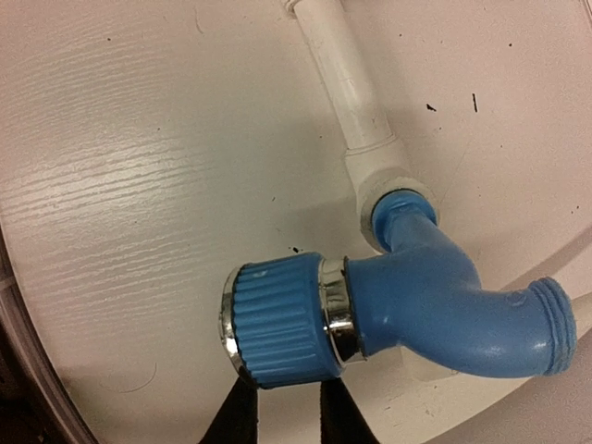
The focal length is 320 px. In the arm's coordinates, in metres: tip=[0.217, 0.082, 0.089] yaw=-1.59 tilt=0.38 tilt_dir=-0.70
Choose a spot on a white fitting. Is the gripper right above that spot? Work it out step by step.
White fitting: at (376, 162)
Going straight down, the gripper lands at: (253, 284)
Gap right in the image ≈ 0.061 m
Gap up in the image ≈ 0.070 m
Image right, in the arm's axes = (cos(yaw), sin(yaw)) = (cos(-1.59), sin(-1.59)) = (-0.019, -1.000)
Image up, in the arm's axes = (-sin(yaw), cos(yaw)) = (1.000, -0.019)
Move = gap right × image right + gap up × image up = 0.061 × (-0.019, -1.000) + 0.070 × (1.000, -0.019) = (0.069, -0.062) m
Target = tip + move = (0.217, 0.082) + (0.069, -0.062) = (0.286, 0.020) m
Distance to move = √(0.069² + (-0.062)²) = 0.093 m
Lined up (within 0.02 m)? 0.093 ≥ 0.02, so no
